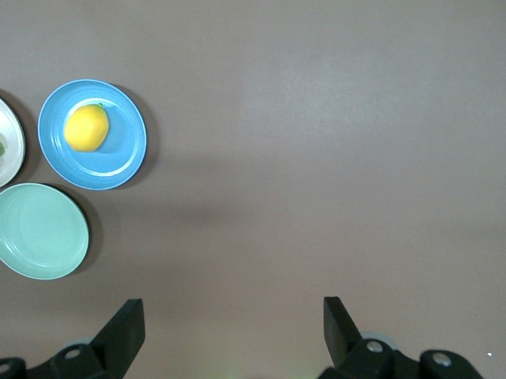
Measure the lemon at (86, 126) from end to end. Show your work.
True size: about 8.0 cm
Edges: (86, 105), (86, 151)
Apparent size = 151 - 105 = 46 px
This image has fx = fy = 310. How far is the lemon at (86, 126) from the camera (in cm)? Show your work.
Depth = focal length * true size / apparent size = 310 * 8.0 / 46 = 53.9 cm
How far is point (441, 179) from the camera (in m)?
0.573
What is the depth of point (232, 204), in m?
0.598
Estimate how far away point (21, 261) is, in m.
0.621
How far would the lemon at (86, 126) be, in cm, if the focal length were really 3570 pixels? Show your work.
Depth = focal length * true size / apparent size = 3570 * 8.0 / 46 = 620.9 cm
